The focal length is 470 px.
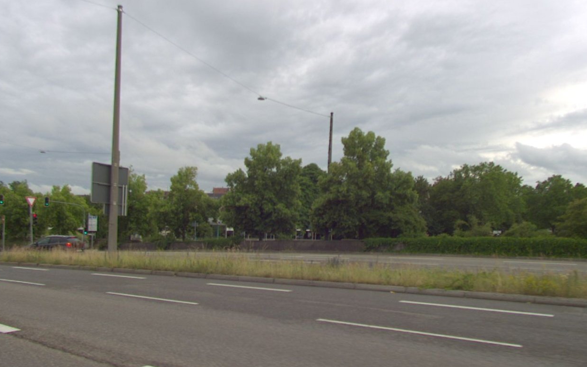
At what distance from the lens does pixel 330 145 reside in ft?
132

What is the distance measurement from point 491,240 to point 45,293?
1074 inches

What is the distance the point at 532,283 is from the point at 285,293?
6.04 meters

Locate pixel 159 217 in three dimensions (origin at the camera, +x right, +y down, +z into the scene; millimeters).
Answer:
(-14121, 3460, 48865)

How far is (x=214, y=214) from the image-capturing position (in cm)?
4981

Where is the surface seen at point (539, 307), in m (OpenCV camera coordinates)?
(5.50, 2.71, 10.65)

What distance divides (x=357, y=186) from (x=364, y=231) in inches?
138

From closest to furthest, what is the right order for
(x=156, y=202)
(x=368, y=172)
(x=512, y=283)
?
(x=512, y=283), (x=368, y=172), (x=156, y=202)

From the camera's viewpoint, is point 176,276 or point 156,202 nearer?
point 176,276

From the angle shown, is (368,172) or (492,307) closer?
(492,307)

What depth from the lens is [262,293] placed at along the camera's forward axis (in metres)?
12.0

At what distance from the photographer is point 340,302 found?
420 inches

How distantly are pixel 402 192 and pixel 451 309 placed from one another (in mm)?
26356

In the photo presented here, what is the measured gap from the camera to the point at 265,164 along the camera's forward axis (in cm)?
4307

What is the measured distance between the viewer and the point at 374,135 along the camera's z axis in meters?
39.3

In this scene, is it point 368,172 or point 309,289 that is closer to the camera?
point 309,289

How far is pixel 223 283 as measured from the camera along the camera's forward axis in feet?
49.9

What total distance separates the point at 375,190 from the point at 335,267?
19956mm

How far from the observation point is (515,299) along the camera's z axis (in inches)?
443

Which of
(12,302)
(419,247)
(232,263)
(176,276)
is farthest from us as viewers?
(419,247)

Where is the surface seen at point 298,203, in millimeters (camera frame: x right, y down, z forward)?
(494, 1875, 45891)

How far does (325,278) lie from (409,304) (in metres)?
4.09

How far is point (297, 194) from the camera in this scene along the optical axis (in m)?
42.4
